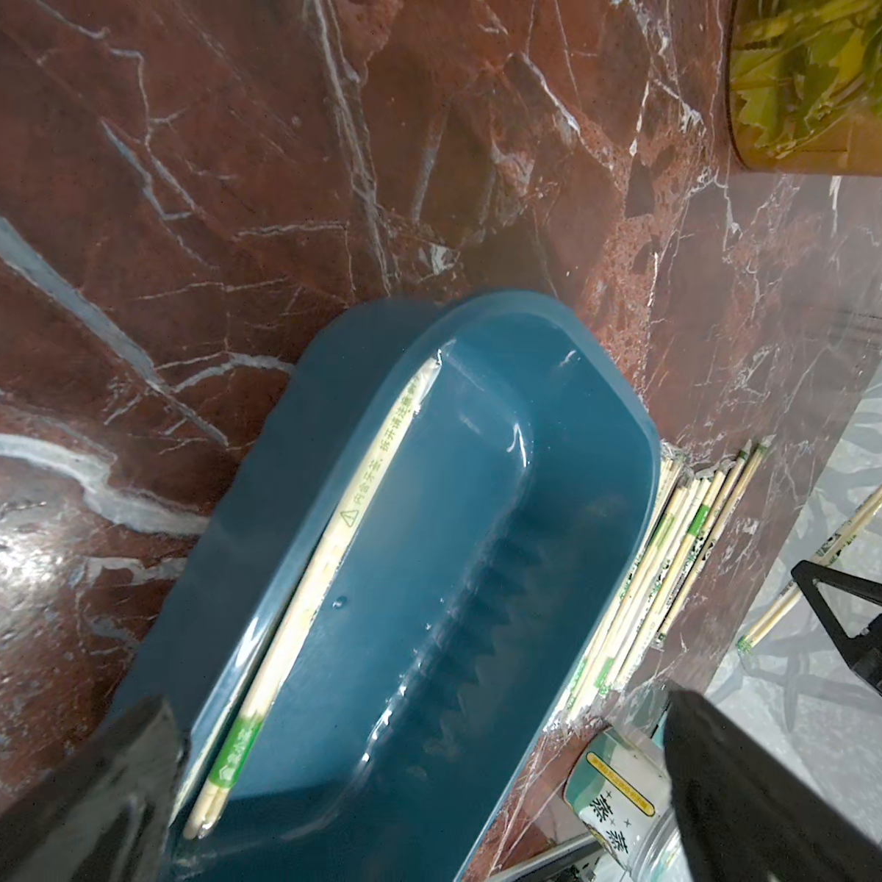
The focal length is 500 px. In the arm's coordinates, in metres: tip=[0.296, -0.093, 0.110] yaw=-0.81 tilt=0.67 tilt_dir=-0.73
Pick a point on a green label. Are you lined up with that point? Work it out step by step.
Green label: at (246, 727)
Where the gripper would land, going straight down: (237, 500)
Error right in the picture ≈ -0.013 m
Error up in the picture ≈ -0.083 m
Picture right, in the arm's axes = (cos(yaw), sin(yaw)) = (cos(-0.81), sin(-0.81)) = (0.689, -0.724)
Picture up, in the arm's axes = (-sin(yaw), cos(yaw)) = (0.724, 0.689)
Move = error right × picture right + error up × picture up = -0.013 × (0.689, -0.724) + (-0.083) × (0.724, 0.689) = (-0.069, -0.048) m
New position = tip + move = (0.296, -0.093) + (-0.069, -0.048) = (0.227, -0.141) m
Distance to move = √((-0.069)² + (-0.048)²) = 0.084 m
Lined up (within 0.02 m)? 0.084 ≥ 0.02, so no
